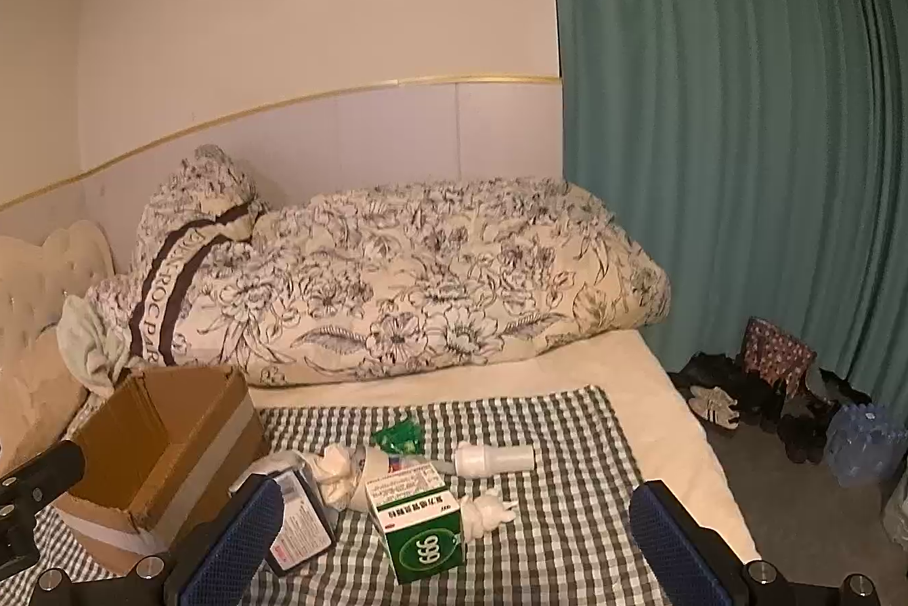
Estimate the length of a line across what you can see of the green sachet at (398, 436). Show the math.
Physical size ~ 7.3 cm
Edge pixels: (371, 436), (423, 436)
Apparent size = 423 - 371 = 52 px
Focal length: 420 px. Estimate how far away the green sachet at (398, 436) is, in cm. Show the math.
Depth = focal length * physical size / apparent size = 420 * 7.3 / 52 = 59.0 cm
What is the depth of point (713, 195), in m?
1.24
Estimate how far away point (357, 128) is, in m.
1.18
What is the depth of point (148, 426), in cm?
53.7
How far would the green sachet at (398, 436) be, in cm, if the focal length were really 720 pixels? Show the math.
Depth = focal length * physical size / apparent size = 720 * 7.3 / 52 = 101.1 cm
